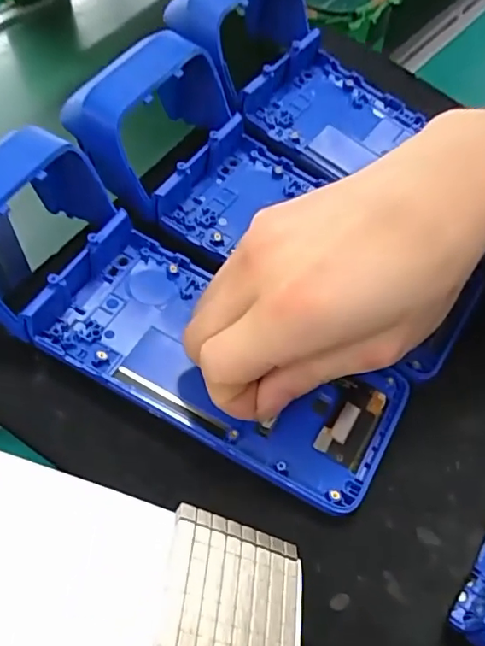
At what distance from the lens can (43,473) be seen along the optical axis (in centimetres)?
16.9

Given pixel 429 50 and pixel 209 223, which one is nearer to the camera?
pixel 209 223

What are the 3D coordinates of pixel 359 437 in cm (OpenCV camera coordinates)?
(5.3, 5.3, 24.4)

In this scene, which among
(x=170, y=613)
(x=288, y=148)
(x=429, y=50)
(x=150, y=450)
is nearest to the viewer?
(x=170, y=613)

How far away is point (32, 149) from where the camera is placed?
255 mm

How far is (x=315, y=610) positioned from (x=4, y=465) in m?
0.130

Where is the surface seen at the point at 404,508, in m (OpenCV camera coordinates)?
(0.071, 0.082, 0.231)

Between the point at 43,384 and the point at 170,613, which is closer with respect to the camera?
the point at 170,613

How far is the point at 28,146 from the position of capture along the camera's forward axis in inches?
10.05

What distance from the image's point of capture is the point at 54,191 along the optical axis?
0.286 metres

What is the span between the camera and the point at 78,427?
233 mm

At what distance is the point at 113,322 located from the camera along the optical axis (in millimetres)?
258

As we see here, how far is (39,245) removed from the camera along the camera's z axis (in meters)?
0.309

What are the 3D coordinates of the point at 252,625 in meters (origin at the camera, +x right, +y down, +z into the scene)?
(0.003, 0.099, 0.164)

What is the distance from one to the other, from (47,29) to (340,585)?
30.83 inches

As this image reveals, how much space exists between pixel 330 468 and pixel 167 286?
12.0 cm

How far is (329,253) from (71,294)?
0.129m

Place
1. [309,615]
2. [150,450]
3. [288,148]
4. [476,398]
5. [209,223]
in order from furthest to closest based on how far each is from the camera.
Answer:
1. [288,148]
2. [209,223]
3. [476,398]
4. [150,450]
5. [309,615]

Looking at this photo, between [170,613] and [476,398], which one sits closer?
[170,613]

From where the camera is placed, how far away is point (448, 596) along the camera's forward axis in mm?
208

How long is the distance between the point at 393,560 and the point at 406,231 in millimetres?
131

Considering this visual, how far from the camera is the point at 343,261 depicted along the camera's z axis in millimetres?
197

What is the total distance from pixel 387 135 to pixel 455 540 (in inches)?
9.70
